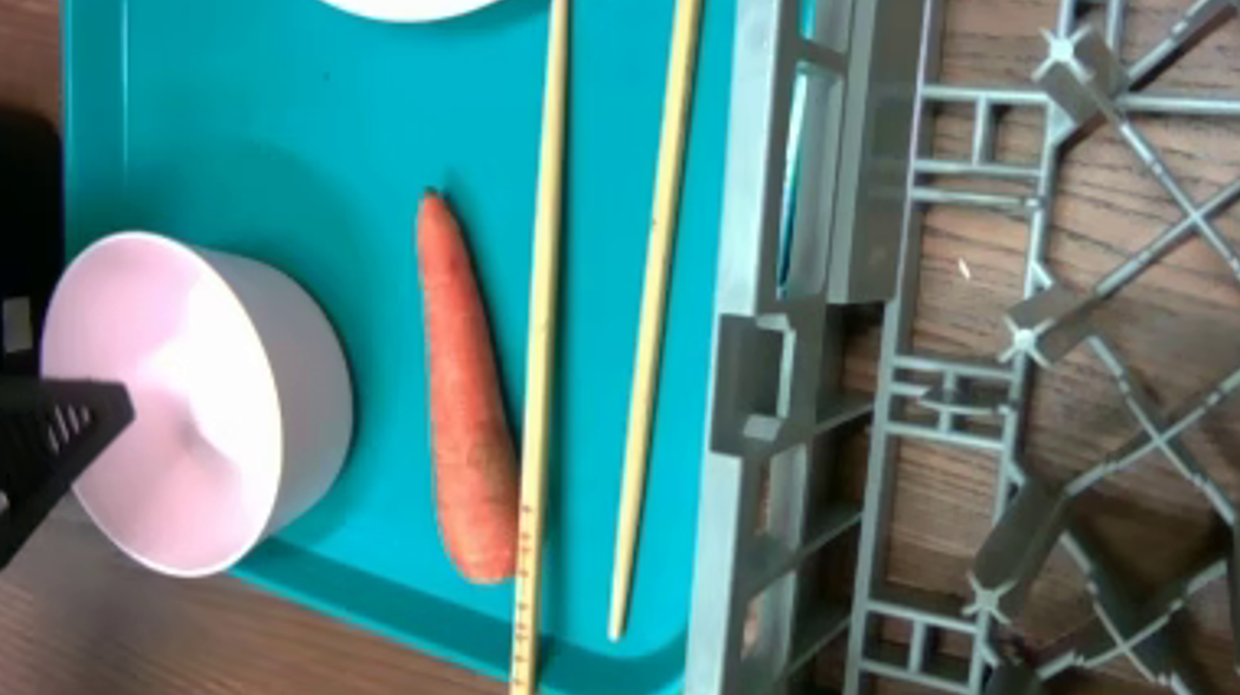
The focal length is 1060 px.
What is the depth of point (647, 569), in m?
0.350
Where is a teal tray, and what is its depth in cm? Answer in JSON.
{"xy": [275, 112], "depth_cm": 38.0}
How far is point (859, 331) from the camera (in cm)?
29.0
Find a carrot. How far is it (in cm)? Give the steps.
Position in the image: (471, 419)
Edges: (456, 221), (484, 582)
Size in pixels = √((484 - 456)² + (582 - 221)²) = 362 px
Actual size ≈ 11.9 cm
Depth = focal length · actual size / size in pixels = 1060 · 11.9 / 362 = 34.8 cm
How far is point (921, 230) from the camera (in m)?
0.288
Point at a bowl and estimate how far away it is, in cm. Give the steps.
Position in the image: (181, 321)
Edges: (161, 237), (244, 552)
Size in pixels = √((244 - 161)² + (552 - 237)²) = 326 px
Actual size ≈ 11.4 cm
Depth = focal length · actual size / size in pixels = 1060 · 11.4 / 326 = 37.1 cm
